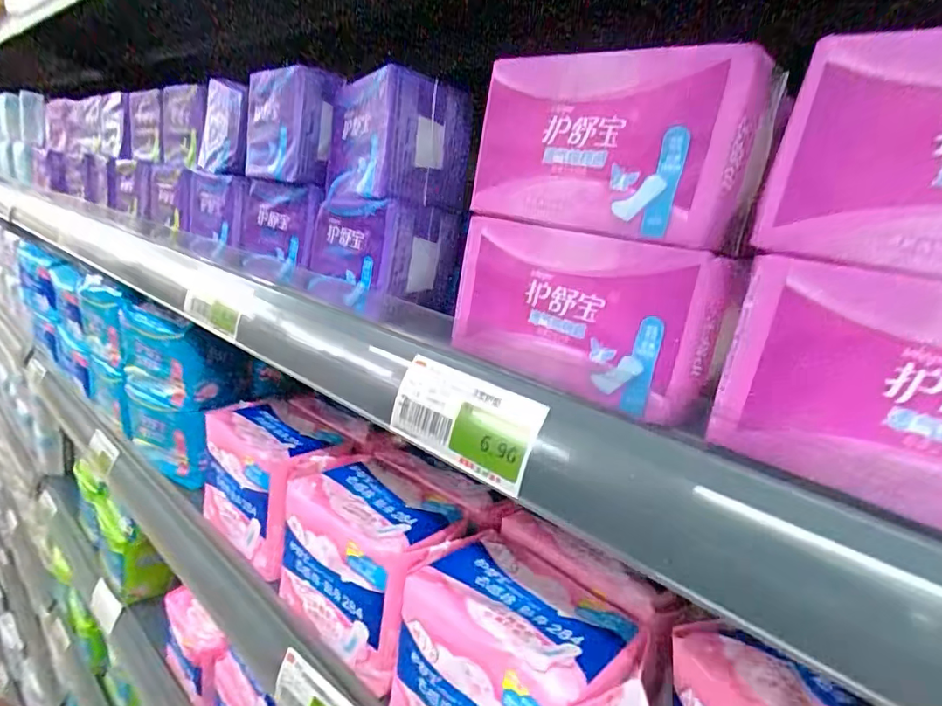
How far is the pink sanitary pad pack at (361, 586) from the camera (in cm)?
39.8
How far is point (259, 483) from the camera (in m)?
0.43
